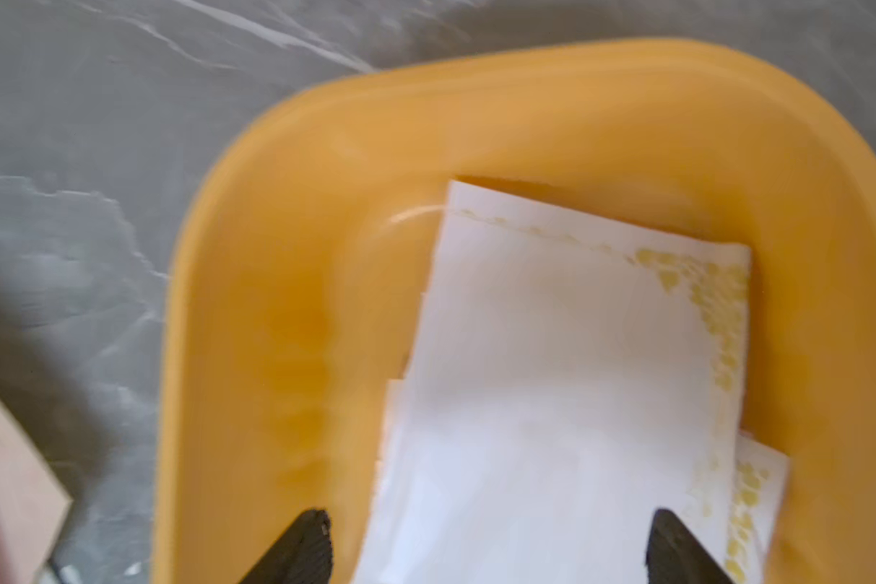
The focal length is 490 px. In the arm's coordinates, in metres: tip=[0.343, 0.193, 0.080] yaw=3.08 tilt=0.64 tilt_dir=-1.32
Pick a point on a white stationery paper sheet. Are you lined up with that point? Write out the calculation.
White stationery paper sheet: at (544, 493)
Going straight down, the gripper lands at: (516, 471)
Error right in the image ≈ 0.008 m
Error up in the image ≈ -0.005 m
Image right, in the arm's axes = (cos(yaw), sin(yaw)) = (cos(3.08), sin(3.08)) = (-0.998, 0.062)
Image up, in the arm's axes = (-sin(yaw), cos(yaw)) = (-0.062, -0.998)
Move = error right × image right + error up × image up = 0.008 × (-0.998, 0.062) + (-0.005) × (-0.062, -0.998) = (-0.008, 0.005) m
New position = tip + move = (0.343, 0.193) + (-0.008, 0.005) = (0.335, 0.198) m
Distance to move = √((-0.008)² + 0.005²) = 0.009 m
Lined up (within 0.02 m)? 0.009 < 0.02, so yes
